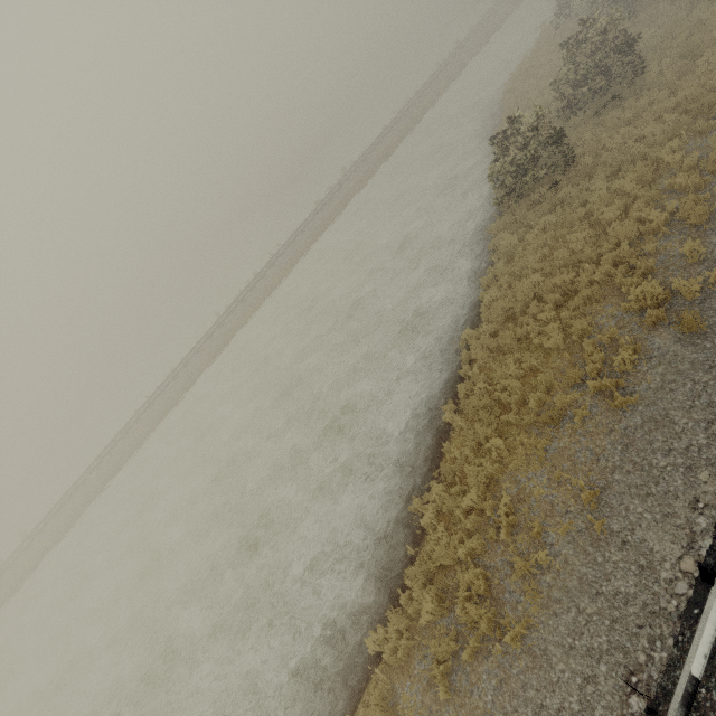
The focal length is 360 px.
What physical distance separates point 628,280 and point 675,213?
113 inches

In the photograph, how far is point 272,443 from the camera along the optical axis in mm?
16547

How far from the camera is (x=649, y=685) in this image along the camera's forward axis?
5.27 m

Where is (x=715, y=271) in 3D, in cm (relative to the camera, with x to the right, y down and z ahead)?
(777, -188, 778)

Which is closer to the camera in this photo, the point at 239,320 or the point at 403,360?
the point at 403,360

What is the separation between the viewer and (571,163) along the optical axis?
1400cm

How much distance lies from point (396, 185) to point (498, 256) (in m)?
17.3

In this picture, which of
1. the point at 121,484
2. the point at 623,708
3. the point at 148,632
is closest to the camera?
the point at 623,708

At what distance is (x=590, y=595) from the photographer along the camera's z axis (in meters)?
6.27

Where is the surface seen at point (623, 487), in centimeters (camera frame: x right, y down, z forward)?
(513, 249, 691)

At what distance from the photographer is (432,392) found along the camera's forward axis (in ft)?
39.2

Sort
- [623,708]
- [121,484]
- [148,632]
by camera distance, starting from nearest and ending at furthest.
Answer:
1. [623,708]
2. [148,632]
3. [121,484]

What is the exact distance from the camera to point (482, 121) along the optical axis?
24141mm

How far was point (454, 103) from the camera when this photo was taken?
102 ft

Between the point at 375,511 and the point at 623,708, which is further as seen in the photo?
the point at 375,511

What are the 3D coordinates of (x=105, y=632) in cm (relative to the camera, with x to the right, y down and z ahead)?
(-1118, 1217, 1586)

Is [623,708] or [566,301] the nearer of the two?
[623,708]

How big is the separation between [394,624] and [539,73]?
29.1 metres
